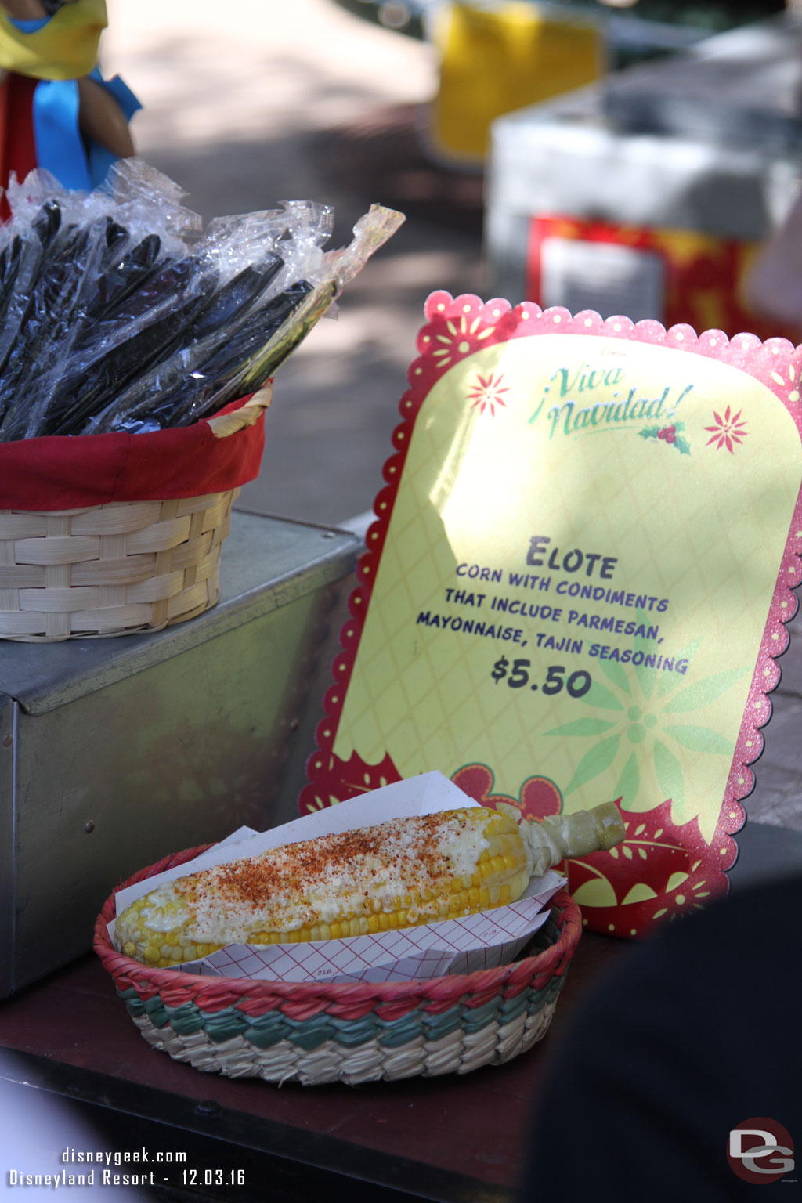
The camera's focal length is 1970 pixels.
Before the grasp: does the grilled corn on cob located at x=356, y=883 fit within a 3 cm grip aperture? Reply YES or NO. NO
